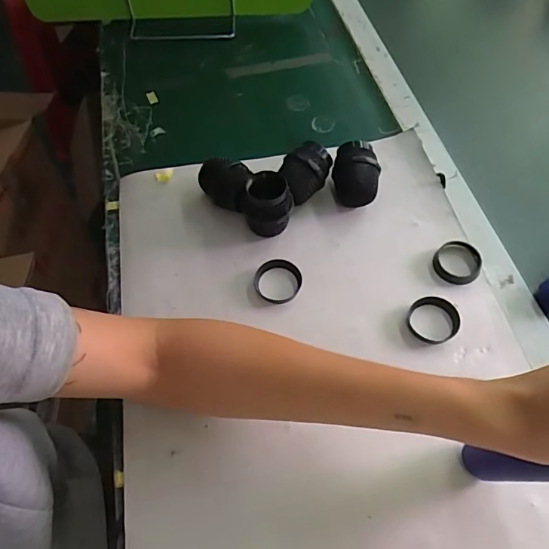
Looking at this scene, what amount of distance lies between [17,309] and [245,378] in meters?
0.14

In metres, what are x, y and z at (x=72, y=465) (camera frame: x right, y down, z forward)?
(-0.193, 0.183, 0.418)

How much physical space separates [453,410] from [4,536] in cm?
31.7

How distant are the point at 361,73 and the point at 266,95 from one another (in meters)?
0.14

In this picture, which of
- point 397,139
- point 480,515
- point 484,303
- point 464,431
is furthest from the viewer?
point 397,139

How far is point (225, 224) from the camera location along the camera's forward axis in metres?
0.46

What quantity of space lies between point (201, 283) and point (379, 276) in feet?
0.56

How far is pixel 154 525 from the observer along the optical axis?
317 millimetres

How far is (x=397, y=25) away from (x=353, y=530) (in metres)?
1.20

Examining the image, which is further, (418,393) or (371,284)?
(371,284)

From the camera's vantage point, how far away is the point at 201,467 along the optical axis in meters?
0.34

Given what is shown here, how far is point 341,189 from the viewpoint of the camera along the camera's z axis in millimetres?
458

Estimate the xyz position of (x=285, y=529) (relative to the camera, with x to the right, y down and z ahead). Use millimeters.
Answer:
(8, 185, 316)

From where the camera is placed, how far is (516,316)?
0.40 m

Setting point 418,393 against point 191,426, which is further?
point 191,426

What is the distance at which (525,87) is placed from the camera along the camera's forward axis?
1066 millimetres

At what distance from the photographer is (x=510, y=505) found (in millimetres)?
318

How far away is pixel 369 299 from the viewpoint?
1.320 ft

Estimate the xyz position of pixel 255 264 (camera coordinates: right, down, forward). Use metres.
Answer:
(-0.019, -0.010, 0.423)

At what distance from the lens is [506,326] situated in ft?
1.29

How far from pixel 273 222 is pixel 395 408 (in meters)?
0.21

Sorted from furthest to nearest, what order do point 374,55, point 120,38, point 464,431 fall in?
1. point 120,38
2. point 374,55
3. point 464,431

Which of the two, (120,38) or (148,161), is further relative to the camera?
(120,38)
